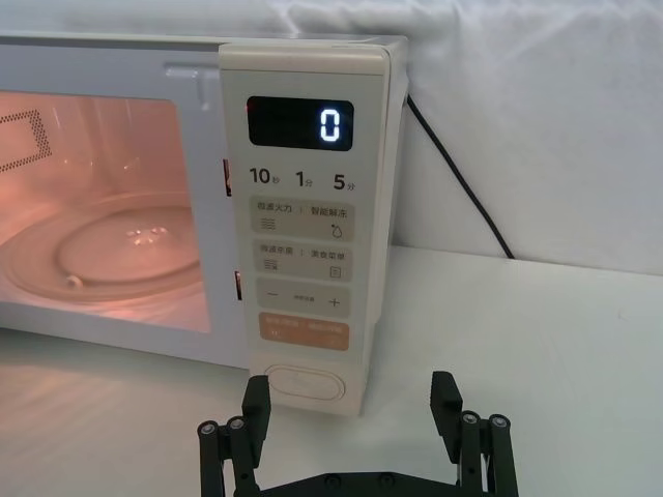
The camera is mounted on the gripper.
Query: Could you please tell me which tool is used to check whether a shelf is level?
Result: A spirit level.
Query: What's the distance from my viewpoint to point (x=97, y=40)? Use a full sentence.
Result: In this image, the depth of point (x=97, y=40) is roughly 200 mm.
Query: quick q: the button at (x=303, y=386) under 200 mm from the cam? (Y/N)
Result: N
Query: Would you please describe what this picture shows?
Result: A pale microwave with its door open and its inside lit stands on a white surface, with a black gripper's two fingers in the foreground.
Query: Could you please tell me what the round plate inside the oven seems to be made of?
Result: It seems to be made of clear glass.
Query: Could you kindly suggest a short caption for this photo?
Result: A robot gripper faces an open, lit microwave.
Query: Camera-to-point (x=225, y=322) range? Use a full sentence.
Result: The distance between the lens and point (x=225, y=322) is 272 mm.
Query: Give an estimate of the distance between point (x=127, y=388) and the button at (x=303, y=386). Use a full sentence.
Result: The button at (x=303, y=386) lies at a distance from point (x=127, y=388) of about 154 mm.
